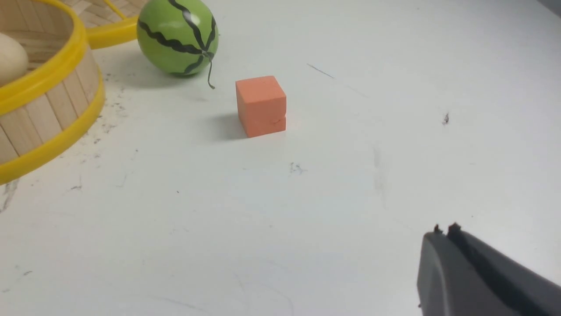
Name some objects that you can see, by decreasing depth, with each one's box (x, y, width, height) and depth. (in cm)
- yellow wooden basket: [60, 0, 89, 49], 44.9 cm
- green striped watermelon: [137, 0, 82, 89], 36.0 cm
- beige round object: [0, 33, 29, 53], 33.1 cm
- orange cube: [236, 76, 51, 61], 31.8 cm
- yellow wooden basket: [0, 0, 105, 185], 29.3 cm

